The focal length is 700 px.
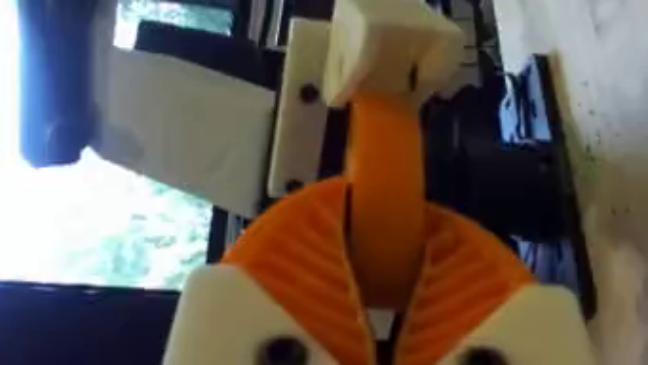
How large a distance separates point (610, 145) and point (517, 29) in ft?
0.627

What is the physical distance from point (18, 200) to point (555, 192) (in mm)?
2518

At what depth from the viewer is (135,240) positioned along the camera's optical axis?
288.3 centimetres

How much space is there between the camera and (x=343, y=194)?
0.186 metres

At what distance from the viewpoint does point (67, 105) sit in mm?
319

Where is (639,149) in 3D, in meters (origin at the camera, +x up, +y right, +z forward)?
(0.018, 0.172, 0.368)

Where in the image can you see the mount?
(392,38)

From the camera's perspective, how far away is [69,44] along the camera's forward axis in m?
0.310

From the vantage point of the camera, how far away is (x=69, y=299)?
4.817 feet

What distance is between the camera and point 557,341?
152 millimetres

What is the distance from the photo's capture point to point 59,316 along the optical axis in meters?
1.447

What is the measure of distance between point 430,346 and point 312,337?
0.029 m

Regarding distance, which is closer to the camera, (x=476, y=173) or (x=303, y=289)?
(x=303, y=289)

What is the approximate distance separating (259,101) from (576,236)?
0.227m

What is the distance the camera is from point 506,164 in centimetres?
42.6

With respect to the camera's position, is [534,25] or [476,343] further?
[534,25]

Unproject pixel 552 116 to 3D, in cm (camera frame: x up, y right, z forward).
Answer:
(4.5, 15.6, 46.6)

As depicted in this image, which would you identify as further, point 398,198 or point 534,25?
point 534,25
